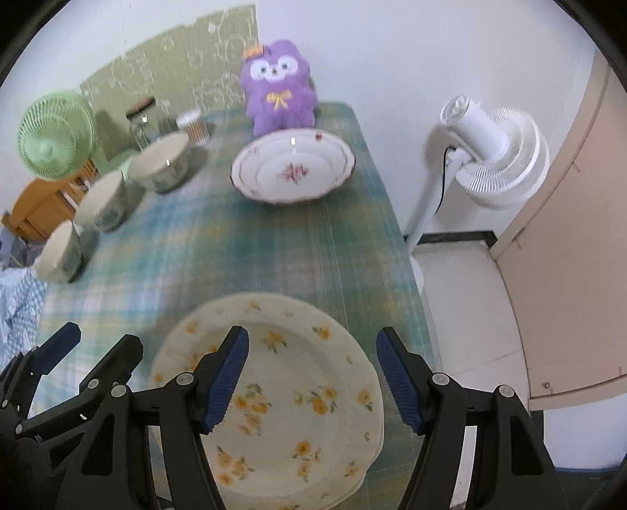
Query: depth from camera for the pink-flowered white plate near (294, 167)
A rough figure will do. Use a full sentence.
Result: The camera is separated from the pink-flowered white plate near (294, 167) by 347 mm.
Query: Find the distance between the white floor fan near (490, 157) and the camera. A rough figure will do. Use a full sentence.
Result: Relative to the camera, the white floor fan near (490, 157) sits at a depth of 392 mm.
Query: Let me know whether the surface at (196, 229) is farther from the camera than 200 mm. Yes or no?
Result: Yes.
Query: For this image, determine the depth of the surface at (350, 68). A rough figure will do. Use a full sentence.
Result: In camera coordinates, the surface at (350, 68) has a depth of 403 mm.
